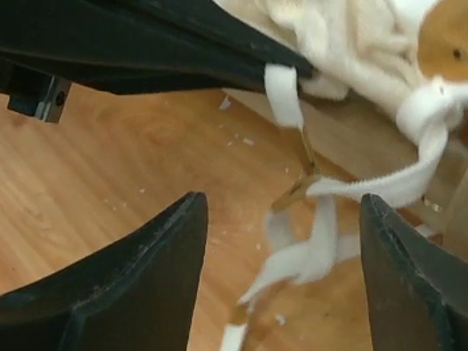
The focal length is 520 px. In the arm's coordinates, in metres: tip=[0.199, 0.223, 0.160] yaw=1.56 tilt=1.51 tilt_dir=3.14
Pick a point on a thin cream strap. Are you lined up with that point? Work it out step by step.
Thin cream strap: at (298, 261)
Spot straight below the gripper: (341, 348)
Error right in the image ≈ -0.010 m
Error up in the image ≈ 0.019 m
Image right, in the arm's axes = (cos(yaw), sin(yaw)) = (cos(1.56), sin(1.56)) = (0.011, 1.000)
Image up, in the arm's axes = (-sin(yaw), cos(yaw)) = (-1.000, 0.011)
Move = error right * image right + error up * image up = -0.010 * (0.011, 1.000) + 0.019 * (-1.000, 0.011) = (-0.019, -0.010) m
New position = tip + move = (0.199, 0.223) + (-0.019, -0.010) = (0.180, 0.213) m
Length of the move = sqrt((-0.019)^2 + (-0.010)^2) = 0.021 m
Lined up (within 0.02 m)? 0.021 >= 0.02, so no
